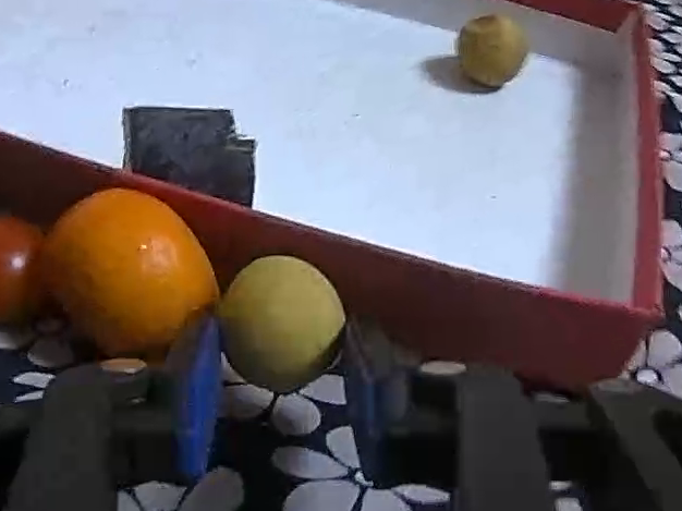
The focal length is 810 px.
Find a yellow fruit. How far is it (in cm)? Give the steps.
Location: (280, 321)
Edges: (234, 369), (325, 278)
Apparent size = √((325 − 234)² + (369 − 278)²) = 129 px
True size ≈ 2.4 cm
Distance = focal length × true size ÷ apparent size = 810 × 2.4 ÷ 129 = 15.1 cm
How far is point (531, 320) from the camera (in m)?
0.179
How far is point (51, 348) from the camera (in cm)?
18.7
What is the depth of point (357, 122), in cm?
28.6
